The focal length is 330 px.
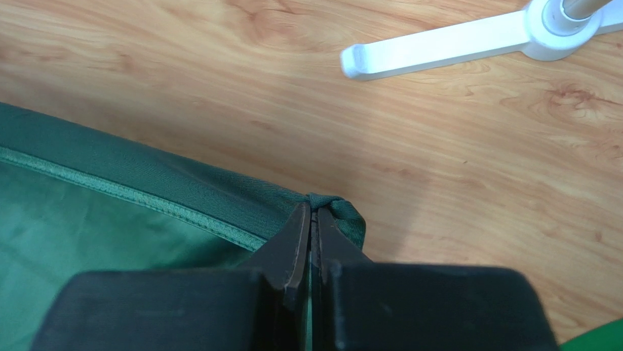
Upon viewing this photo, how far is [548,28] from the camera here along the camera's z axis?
270 millimetres

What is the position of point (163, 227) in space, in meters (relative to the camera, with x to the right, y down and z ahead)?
(-0.141, 0.049, 0.310)

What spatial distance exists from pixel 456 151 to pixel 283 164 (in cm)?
16.9

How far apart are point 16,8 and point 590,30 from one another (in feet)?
2.018

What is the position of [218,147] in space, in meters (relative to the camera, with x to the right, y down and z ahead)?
(-0.100, -0.030, 0.351)

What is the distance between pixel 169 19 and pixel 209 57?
67 millimetres

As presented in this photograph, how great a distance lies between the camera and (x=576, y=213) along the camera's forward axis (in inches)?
11.45

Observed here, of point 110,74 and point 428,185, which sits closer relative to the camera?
point 428,185

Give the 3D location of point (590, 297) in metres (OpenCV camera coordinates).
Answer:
(0.247, 0.108, 0.288)

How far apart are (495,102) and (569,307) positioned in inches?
7.71

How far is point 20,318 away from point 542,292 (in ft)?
1.763

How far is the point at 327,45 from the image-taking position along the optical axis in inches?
13.03

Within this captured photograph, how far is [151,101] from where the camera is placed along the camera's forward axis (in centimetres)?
36.6

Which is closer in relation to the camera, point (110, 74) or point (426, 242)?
point (426, 242)

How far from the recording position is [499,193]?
30.2 cm

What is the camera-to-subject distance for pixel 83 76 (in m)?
0.382

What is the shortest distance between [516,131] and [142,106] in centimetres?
39.0

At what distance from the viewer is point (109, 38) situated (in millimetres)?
376

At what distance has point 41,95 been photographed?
39.2cm

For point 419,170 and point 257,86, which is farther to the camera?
point 257,86

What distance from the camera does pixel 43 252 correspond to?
34.5cm
